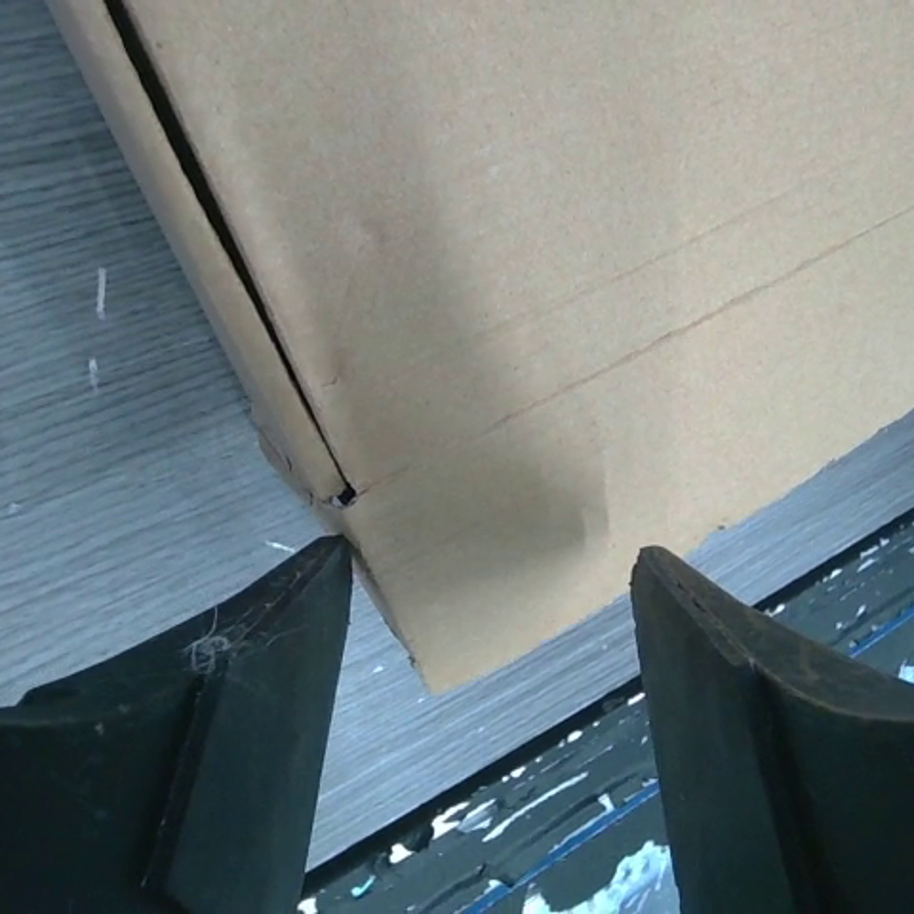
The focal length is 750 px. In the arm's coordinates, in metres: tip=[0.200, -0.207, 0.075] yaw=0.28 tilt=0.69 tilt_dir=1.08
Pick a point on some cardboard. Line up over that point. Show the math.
Cardboard: at (560, 280)
Going straight down, the gripper lands at: (484, 545)
Error right in the picture ≈ 0.012 m
Error up in the picture ≈ 0.053 m
Picture right, in the arm's axes = (cos(yaw), sin(yaw)) = (cos(0.28), sin(0.28)) = (0.961, 0.276)
Picture up, in the arm's axes = (-sin(yaw), cos(yaw)) = (-0.276, 0.961)
Move = error right × picture right + error up × picture up = 0.012 × (0.961, 0.276) + 0.053 × (-0.276, 0.961) = (-0.003, 0.054) m
New position = tip + move = (0.200, -0.207) + (-0.003, 0.054) = (0.197, -0.153) m
Length of the move = √((-0.003)² + 0.054²) = 0.054 m
Lined up before the move (within 0.02 m)? 0.054 ≥ 0.02, so no
